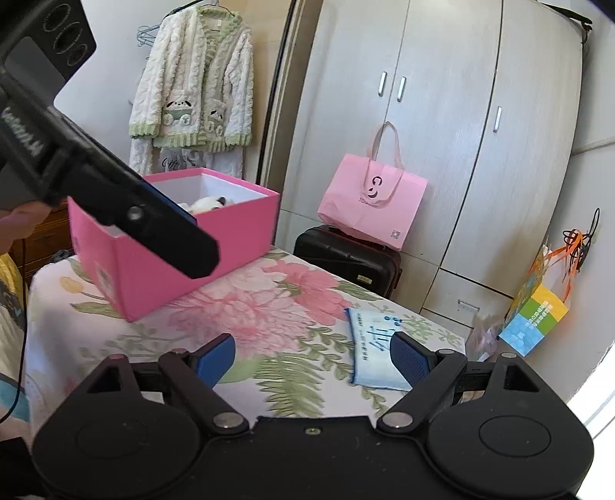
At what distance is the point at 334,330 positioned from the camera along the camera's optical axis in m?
0.36

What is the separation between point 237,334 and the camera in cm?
31.7

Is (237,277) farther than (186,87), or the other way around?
(186,87)

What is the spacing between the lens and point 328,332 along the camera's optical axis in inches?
13.85

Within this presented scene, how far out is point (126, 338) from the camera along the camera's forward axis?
26.2cm

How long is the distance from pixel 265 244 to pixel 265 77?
3.522 feet

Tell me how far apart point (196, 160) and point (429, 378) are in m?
1.58

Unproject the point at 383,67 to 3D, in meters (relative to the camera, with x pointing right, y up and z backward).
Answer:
(0.258, 0.733, -0.810)

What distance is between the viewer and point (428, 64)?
73.7 centimetres

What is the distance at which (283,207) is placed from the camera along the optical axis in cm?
119.9

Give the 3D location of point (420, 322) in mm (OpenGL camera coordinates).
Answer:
(166, -76, -413)

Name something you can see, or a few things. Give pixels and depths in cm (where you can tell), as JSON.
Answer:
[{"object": "black suitcase", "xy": [346, 262], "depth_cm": 91.0}, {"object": "pink paper bag", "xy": [373, 208], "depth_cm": 90.3}, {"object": "box", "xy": [162, 269]}]

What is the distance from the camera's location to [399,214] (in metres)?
0.87

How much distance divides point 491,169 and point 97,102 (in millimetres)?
1847

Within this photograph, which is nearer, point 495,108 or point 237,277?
point 237,277

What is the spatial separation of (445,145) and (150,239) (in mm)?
1000

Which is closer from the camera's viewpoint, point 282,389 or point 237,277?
point 282,389

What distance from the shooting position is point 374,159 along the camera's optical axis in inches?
37.99
